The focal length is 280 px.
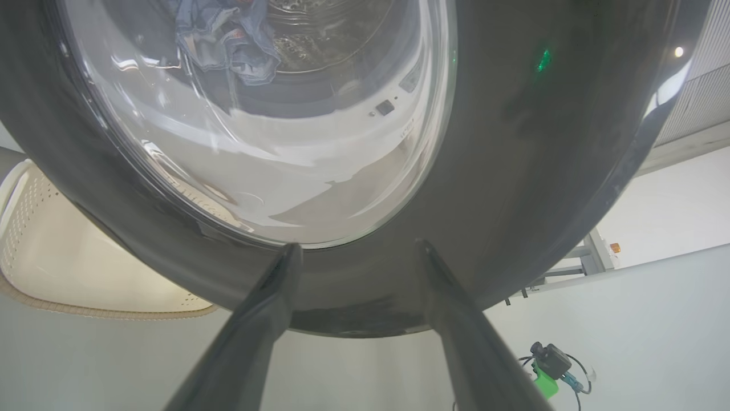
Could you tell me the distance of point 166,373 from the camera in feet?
1.44

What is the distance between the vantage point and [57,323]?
1.197ft

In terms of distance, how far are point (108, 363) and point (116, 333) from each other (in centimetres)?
4.2

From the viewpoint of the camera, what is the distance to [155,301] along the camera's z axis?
47.4 cm

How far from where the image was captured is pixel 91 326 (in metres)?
0.39

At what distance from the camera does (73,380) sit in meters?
0.35

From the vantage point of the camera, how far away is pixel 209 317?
52.6 centimetres

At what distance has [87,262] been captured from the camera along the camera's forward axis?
1.397 feet

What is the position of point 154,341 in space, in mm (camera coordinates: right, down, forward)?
(-347, 233, 445)

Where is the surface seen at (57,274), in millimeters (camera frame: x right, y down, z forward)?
(-460, 111, 391)

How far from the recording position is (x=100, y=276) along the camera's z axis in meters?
0.43

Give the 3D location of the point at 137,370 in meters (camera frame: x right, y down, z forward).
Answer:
(-0.352, 0.263, 0.412)

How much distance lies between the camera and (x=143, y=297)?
0.46 metres
